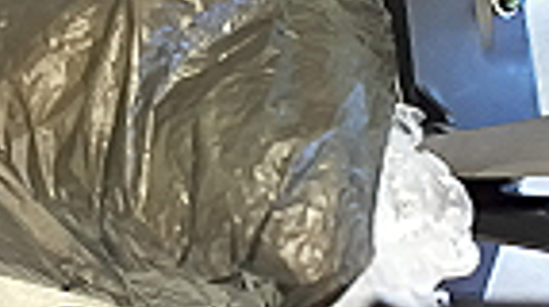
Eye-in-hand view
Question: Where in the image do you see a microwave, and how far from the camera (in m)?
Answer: I can't spot any microwave.

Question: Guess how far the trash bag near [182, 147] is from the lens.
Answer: 0.130 meters

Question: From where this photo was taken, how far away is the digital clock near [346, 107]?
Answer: There isn't a digital clock in this view.

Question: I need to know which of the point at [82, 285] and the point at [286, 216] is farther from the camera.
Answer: the point at [82, 285]

